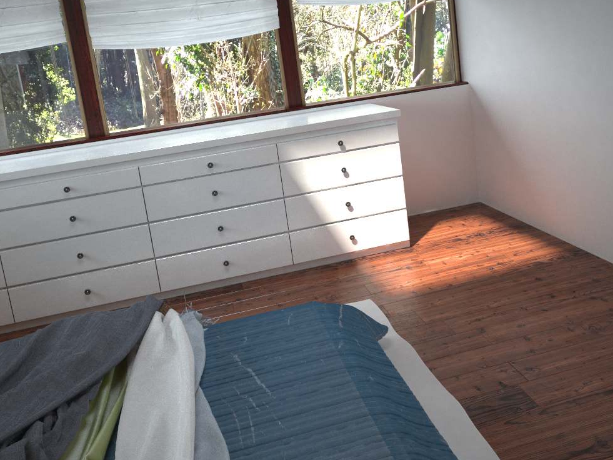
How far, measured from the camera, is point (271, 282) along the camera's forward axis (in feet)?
10.8

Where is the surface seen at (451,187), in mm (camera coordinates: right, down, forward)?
(1088, -316, 4100)

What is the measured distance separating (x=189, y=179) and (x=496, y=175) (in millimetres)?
2155

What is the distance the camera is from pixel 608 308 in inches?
100

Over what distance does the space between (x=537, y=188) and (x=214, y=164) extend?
6.55 feet

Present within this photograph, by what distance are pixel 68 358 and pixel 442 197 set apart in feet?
9.70

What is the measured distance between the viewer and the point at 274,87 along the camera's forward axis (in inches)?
147

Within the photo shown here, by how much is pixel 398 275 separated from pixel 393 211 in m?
0.44

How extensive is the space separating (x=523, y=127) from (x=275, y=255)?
175 cm

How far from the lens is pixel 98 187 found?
9.77 ft

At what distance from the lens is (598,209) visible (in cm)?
293

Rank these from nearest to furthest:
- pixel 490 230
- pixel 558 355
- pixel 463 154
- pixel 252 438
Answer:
pixel 252 438 → pixel 558 355 → pixel 490 230 → pixel 463 154

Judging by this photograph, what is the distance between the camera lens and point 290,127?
10.2 ft

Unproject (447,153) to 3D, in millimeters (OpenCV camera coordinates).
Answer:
(1044, -564, 4012)

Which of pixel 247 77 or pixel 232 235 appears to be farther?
pixel 247 77

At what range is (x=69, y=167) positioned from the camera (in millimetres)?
2914

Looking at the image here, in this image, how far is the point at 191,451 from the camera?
56.9 inches

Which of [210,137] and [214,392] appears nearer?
[214,392]

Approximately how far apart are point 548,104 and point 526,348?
1.50 metres

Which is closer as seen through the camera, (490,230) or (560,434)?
(560,434)

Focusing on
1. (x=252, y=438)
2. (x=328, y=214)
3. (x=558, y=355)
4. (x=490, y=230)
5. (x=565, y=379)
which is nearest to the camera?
(x=252, y=438)

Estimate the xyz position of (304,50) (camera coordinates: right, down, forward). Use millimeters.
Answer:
(-18, -1250, 3690)

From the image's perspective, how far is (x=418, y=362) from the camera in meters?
2.34
